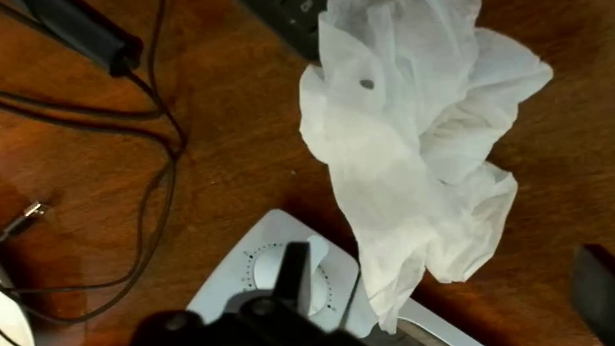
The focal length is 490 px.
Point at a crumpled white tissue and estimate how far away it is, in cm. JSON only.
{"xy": [410, 139], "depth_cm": 21.5}
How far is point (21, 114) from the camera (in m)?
0.31
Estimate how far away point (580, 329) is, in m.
0.29
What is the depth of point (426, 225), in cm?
22.8
